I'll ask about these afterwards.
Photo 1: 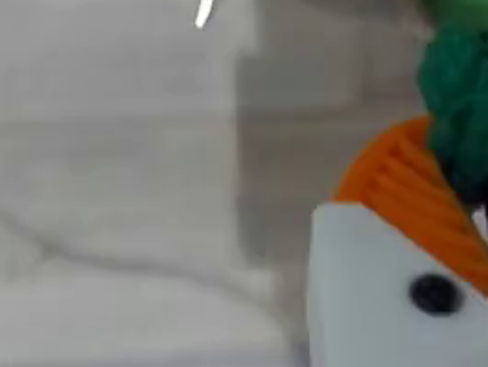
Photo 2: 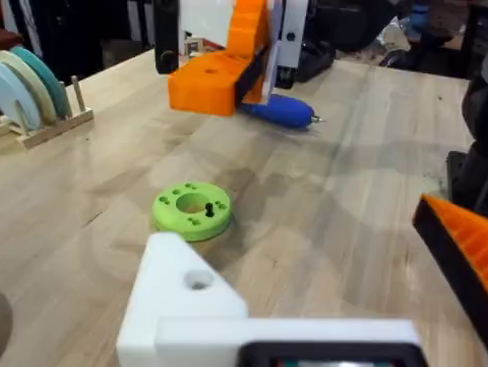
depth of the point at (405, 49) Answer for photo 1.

352 mm.

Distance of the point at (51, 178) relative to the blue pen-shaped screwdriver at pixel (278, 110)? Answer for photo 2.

349 mm.

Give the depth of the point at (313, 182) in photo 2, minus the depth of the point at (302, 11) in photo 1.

146 mm.

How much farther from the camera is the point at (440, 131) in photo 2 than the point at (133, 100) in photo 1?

274 mm.

